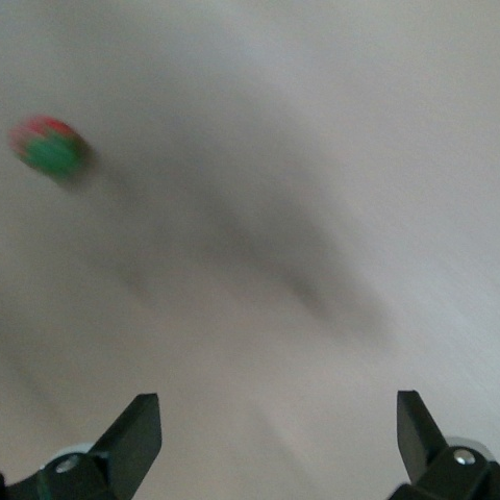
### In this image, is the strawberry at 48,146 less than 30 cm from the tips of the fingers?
Yes

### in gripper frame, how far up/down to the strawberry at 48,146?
11.1 cm up

